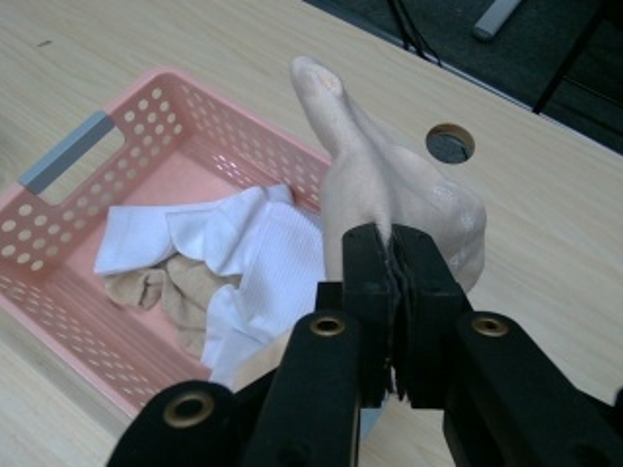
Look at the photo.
Query: Find out if the pink basket at <51, 283> is farther than 500 mm from the camera
Result: No
Query: The grey handle at <67, 152> vs the beige sock at <376, 183>: is the first one nearer the camera?
Result: No
Query: Say the depth of pixel <96, 359>.
Result: About 289 mm
Query: between pixel <156, 74> and pixel <43, 123> which is further from camera
Result: Pixel <43, 123>
Query: I want to know how far pixel <497, 261> is from the camera.
Result: About 362 mm
Query: How far is pixel <524, 296> from where the picture was taken?
Result: About 348 mm
Query: How far are pixel <96, 359> and pixel <524, 296> from each other?
Result: About 330 mm
